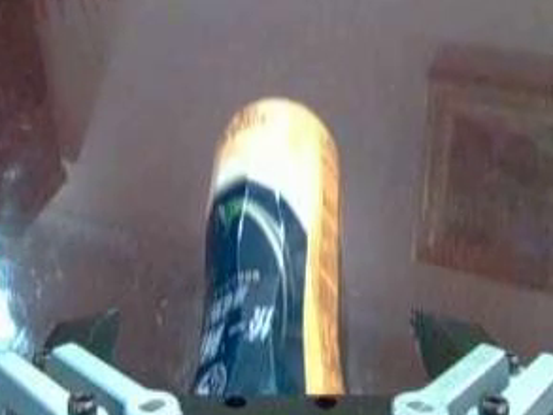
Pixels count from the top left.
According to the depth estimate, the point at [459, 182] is 39.1 centimeters from the camera.
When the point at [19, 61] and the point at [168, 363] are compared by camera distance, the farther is the point at [19, 61].
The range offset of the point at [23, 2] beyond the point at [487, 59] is 10.5 centimeters.
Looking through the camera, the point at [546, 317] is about 32.1 centimeters away.
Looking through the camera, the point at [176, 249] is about 35.9 centimeters away.
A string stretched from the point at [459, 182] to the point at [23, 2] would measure 44.6 centimeters.
